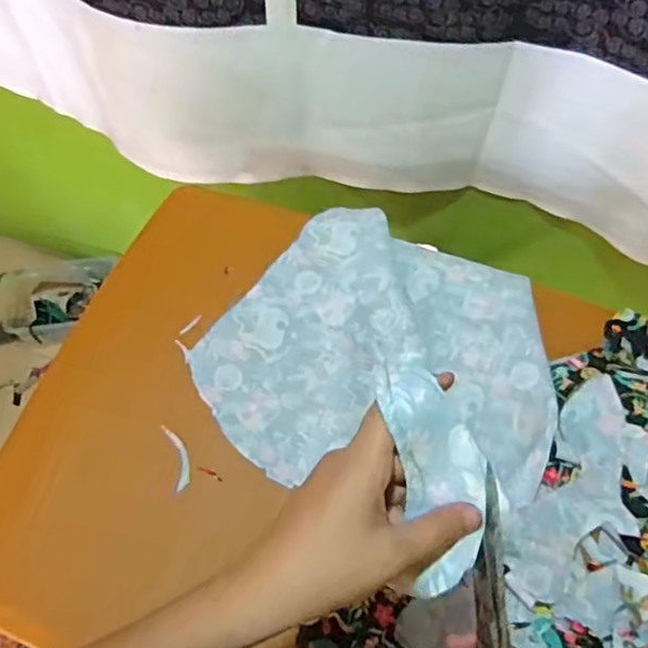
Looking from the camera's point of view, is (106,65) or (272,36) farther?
(106,65)

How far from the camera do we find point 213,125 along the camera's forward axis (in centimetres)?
80.0

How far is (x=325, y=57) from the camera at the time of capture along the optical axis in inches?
27.49

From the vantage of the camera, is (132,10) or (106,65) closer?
(132,10)

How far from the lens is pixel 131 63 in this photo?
0.74m

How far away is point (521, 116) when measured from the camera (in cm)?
73.9

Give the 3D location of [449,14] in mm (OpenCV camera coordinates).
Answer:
(117, -288, 617)

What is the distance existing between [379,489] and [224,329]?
15.14 inches

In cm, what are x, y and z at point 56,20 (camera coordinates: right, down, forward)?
(-30.6, -34.6, 76.0)

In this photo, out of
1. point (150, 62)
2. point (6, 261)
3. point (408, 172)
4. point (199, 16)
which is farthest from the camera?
point (6, 261)

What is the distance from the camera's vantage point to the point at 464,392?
63.4 cm

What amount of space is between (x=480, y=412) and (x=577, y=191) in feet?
1.13

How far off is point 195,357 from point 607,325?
419 millimetres

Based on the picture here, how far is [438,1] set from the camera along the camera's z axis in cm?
60.4

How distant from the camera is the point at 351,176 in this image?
0.84 m

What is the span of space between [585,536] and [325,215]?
412 mm

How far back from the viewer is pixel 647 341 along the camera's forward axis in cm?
66.8

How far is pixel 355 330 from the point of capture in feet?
2.15

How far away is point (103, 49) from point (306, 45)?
239mm

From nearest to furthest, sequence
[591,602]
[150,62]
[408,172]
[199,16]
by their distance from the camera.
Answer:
[591,602] → [199,16] → [150,62] → [408,172]

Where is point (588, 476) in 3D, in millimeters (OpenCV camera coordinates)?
(235, 136, 585)

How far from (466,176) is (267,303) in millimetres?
329

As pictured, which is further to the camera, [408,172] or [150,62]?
[408,172]
